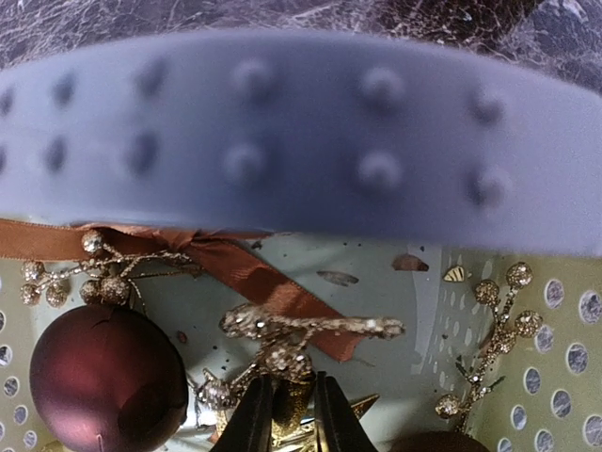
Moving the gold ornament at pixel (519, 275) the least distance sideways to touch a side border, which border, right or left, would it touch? right
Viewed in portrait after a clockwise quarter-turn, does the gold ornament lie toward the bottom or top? bottom
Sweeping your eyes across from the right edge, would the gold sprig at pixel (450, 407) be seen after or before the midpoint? before
